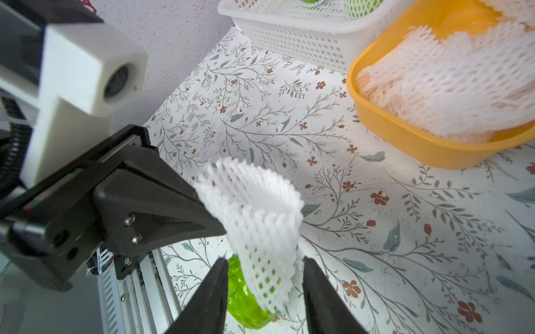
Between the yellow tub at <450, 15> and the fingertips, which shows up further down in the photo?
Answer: the fingertips
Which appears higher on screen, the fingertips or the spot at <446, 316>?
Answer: the fingertips
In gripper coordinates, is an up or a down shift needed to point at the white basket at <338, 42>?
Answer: up
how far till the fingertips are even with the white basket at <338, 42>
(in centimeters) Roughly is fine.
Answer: around 22 centimeters
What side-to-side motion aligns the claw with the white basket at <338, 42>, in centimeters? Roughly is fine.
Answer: 9 centimeters right
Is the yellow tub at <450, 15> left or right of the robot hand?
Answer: right
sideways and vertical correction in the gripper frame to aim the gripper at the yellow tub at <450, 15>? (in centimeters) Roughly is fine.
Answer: 25 centimeters right / 14 centimeters up
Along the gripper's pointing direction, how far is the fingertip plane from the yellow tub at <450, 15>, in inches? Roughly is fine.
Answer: around 10 inches
